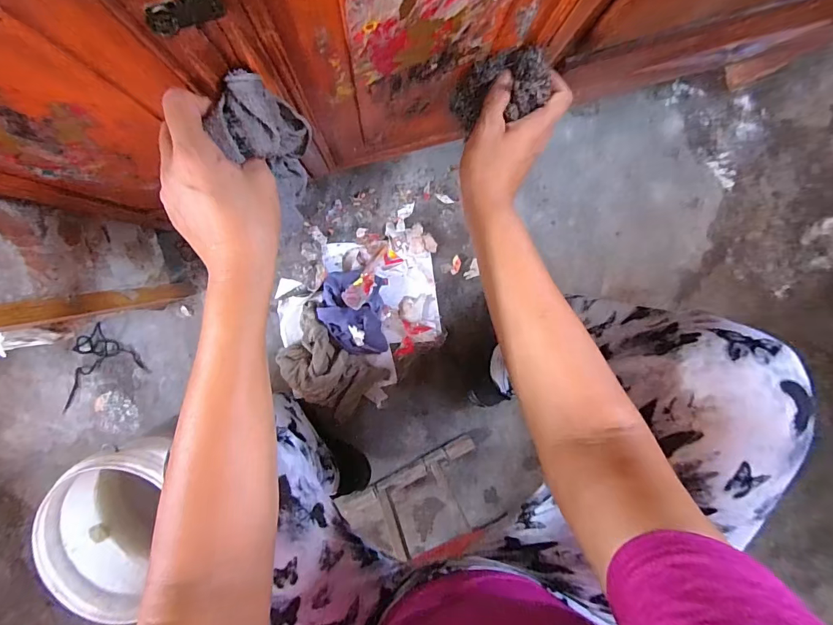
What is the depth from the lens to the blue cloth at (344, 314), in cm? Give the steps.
Edge pixels: (352, 270), (352, 353)
Physical span across the view: about 16.0 cm
Span in pixels = 353 - 270 = 83 px
Focal length: about 410 px
Distance = focal length * physical span / span in pixels = 410 * 16.0 / 83 = 79.0 cm
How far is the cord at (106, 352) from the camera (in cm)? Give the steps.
Edge pixels: (63, 411), (148, 369)
Physical span across the view: about 19.7 cm
Span in pixels = sqrt((148 - 63)^2 + (411 - 369)^2) = 95 px
Distance = focal length * physical span / span in pixels = 410 * 19.7 / 95 = 85.0 cm
